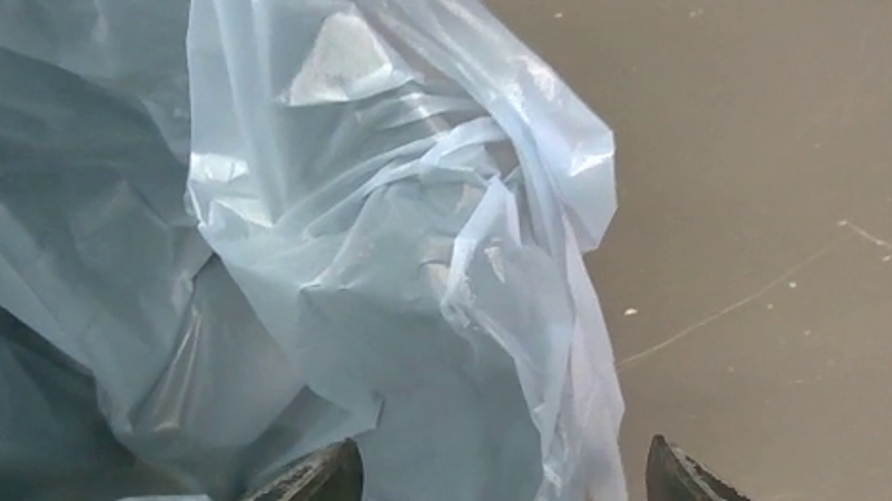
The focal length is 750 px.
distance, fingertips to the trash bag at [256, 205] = 0.077 meters.
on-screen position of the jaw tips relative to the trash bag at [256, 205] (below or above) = Below.
